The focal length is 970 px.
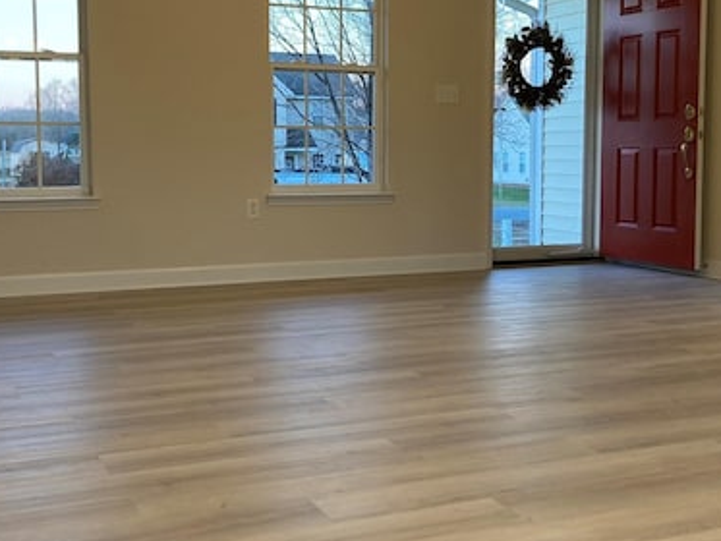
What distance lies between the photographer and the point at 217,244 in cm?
599

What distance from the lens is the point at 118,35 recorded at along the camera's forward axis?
5.57 meters

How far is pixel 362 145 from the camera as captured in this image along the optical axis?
6.45 m

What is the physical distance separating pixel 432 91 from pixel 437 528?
4630 mm

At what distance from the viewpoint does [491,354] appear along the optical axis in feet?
13.0

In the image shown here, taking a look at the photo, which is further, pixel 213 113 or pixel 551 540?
pixel 213 113

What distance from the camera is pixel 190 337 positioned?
14.1 ft

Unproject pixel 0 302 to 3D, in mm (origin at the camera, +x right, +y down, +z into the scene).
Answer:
(-1933, 168, 5279)

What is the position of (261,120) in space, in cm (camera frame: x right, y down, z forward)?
(-61, -93, 600)

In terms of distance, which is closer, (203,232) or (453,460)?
(453,460)

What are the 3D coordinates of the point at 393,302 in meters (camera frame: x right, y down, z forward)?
(0.18, 0.17, 5.28)

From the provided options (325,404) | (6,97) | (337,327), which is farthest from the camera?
(6,97)

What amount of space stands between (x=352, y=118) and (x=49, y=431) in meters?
3.88

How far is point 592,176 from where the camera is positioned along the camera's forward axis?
721 centimetres

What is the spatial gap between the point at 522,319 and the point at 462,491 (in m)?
2.43

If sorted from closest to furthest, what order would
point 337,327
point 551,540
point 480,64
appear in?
point 551,540, point 337,327, point 480,64

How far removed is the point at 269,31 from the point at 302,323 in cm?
223

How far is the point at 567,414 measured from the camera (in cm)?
307

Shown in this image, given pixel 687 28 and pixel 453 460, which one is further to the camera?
pixel 687 28

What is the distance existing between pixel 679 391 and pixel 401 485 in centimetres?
136

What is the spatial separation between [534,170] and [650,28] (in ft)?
5.11

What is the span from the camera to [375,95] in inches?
251

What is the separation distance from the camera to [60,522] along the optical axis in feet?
7.25
